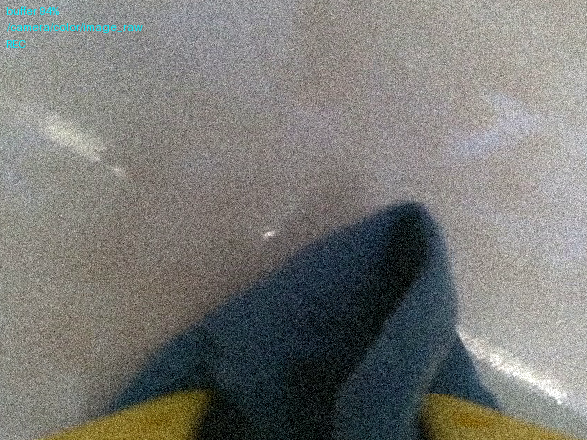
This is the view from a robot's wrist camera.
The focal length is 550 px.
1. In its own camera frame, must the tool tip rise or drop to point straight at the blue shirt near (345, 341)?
Up.
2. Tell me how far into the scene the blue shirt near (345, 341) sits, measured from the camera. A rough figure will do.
~4 in.
